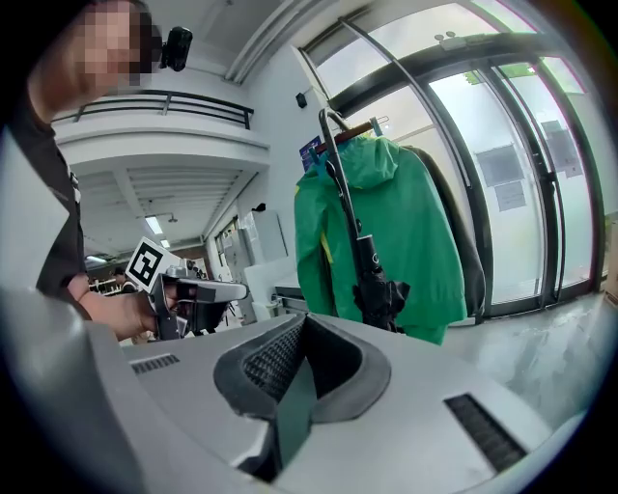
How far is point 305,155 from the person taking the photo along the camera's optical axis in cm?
148.5

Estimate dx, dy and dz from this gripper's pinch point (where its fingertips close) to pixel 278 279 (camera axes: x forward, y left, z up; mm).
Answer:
(1719, 385, -420)

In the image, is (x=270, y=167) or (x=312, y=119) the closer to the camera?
(x=312, y=119)

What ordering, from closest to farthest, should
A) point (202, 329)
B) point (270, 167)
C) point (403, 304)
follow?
point (202, 329)
point (403, 304)
point (270, 167)

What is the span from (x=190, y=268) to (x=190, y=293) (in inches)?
2.49

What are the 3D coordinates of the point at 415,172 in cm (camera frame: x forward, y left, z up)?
(34.9, -31.5, 20.8)

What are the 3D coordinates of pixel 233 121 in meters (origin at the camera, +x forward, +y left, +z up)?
(1.811, 1.239, 1.995)

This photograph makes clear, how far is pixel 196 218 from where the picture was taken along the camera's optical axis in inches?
134.85

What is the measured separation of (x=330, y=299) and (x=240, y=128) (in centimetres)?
228.9

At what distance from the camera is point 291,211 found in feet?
6.058

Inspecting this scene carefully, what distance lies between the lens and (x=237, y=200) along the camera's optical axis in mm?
2864

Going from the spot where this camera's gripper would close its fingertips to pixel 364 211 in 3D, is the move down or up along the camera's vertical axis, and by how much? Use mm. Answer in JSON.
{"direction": "up", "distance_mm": 149}

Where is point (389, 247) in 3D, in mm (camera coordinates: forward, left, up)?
(395, -236, -14)

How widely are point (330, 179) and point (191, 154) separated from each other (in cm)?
172.3

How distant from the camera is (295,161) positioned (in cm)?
162.9

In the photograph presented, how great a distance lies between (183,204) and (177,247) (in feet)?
7.631

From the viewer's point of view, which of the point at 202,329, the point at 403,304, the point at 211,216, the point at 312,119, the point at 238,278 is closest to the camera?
the point at 202,329

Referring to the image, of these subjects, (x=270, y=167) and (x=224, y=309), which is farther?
(x=270, y=167)

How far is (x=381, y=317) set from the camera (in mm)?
265

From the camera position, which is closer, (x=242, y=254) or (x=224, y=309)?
(x=224, y=309)

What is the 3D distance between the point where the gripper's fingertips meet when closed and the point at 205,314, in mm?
203

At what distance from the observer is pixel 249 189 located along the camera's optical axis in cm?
246.4

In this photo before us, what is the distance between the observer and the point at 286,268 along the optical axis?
6.410 feet

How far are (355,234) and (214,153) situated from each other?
190.2 centimetres

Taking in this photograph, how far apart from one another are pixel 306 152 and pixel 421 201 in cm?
148.6

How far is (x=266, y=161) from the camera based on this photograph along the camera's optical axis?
195.5 cm

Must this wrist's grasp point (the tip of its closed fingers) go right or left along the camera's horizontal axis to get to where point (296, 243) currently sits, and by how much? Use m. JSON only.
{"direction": "left", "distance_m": 0.036}
